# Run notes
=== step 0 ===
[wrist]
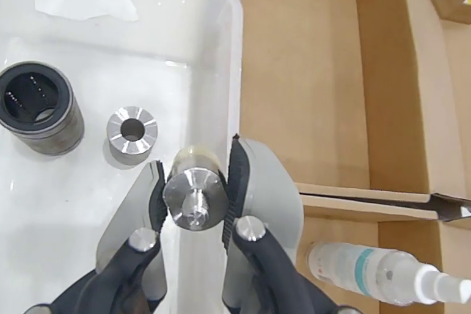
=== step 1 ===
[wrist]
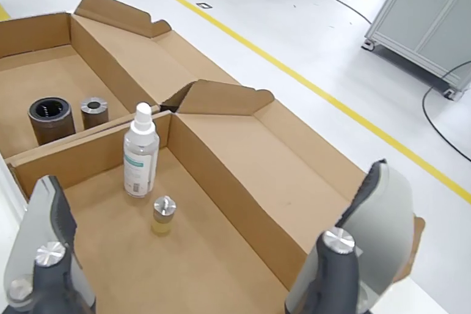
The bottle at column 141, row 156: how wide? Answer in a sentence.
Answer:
For the bottle at column 141, row 156, the width is 1.6 inches.
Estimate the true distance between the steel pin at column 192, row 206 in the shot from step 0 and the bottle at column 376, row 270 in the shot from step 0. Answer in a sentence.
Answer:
The steel pin at column 192, row 206 in the shot from step 0 and the bottle at column 376, row 270 in the shot from step 0 sit about 7.2 inches from each other.
